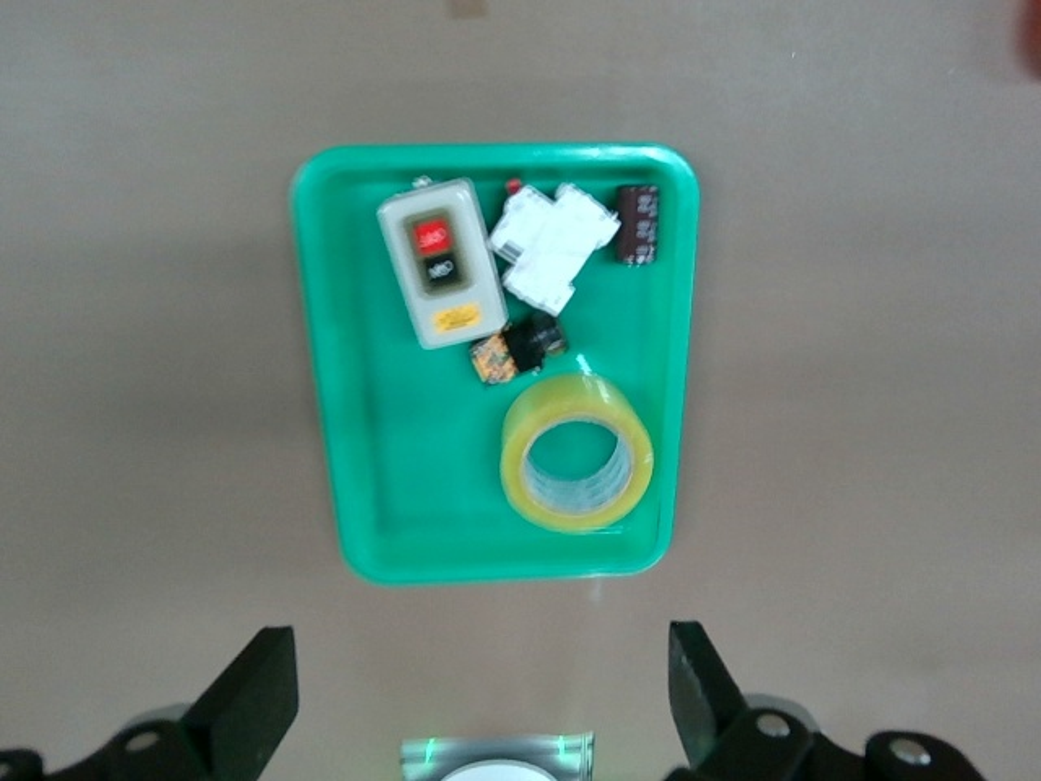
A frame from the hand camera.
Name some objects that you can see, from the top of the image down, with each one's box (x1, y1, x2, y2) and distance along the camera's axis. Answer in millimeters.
1. green plastic tray: [291, 143, 699, 584]; 491 mm
2. white plastic part: [377, 179, 507, 348]; 387 mm
3. white plastic part: [490, 184, 620, 316]; 406 mm
4. black cylindrical capacitor: [616, 185, 659, 265]; 407 mm
5. yellow tape roll: [501, 374, 654, 532]; 481 mm

